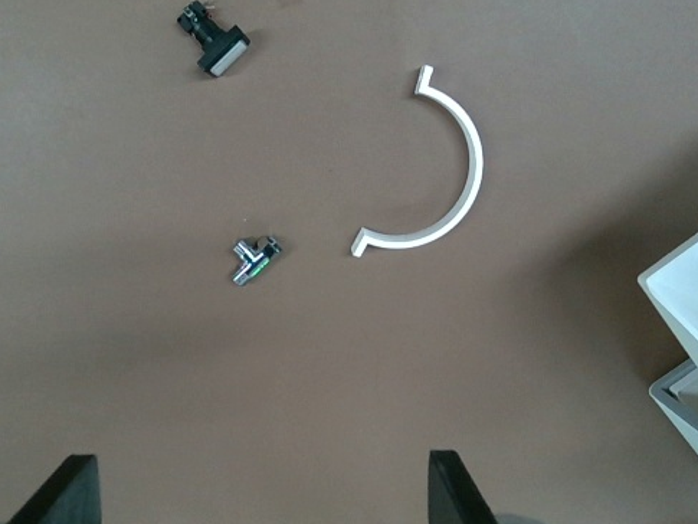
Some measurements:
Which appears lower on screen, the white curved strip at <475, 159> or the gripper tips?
the gripper tips

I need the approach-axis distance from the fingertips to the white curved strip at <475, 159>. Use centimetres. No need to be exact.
39

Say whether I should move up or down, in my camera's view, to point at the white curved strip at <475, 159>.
up

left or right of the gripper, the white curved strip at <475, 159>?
right

